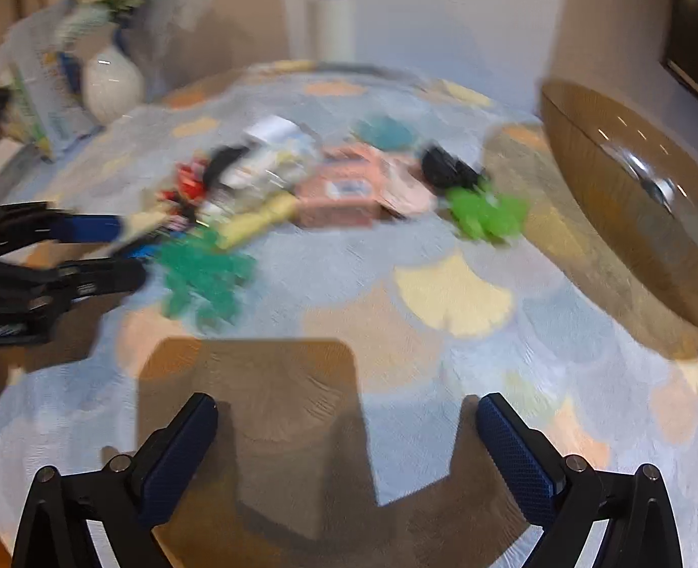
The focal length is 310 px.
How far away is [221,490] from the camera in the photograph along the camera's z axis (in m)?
0.087

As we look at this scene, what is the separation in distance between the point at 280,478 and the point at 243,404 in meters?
0.032

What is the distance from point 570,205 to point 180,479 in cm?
25.7

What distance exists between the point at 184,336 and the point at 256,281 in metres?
0.042

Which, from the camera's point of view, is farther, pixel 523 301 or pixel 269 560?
pixel 523 301

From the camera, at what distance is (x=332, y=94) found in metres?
0.242

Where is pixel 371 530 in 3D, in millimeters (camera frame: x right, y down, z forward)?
(8, 82, 80)

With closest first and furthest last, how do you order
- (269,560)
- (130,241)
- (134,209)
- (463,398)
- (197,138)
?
(269,560)
(463,398)
(130,241)
(134,209)
(197,138)

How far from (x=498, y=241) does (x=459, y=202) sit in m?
0.030

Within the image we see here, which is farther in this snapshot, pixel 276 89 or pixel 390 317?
pixel 276 89

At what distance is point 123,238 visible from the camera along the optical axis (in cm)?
16.5

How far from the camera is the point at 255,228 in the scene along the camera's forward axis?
0.152 m

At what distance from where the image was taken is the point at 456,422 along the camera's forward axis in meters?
0.102

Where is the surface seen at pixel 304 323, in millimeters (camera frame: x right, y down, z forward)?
(-19, 16, 128)

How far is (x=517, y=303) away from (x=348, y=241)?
0.087 meters

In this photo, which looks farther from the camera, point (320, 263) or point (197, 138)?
point (197, 138)

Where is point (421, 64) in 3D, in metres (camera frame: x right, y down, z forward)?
(0.089, -0.271, 0.307)

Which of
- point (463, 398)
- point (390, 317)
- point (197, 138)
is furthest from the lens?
point (197, 138)

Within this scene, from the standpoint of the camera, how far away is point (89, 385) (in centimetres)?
10.7

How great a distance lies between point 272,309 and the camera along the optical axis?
13.2 centimetres

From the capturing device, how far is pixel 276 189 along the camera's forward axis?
15.0 cm

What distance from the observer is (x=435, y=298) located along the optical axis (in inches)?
5.26

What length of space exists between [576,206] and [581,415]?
148 millimetres
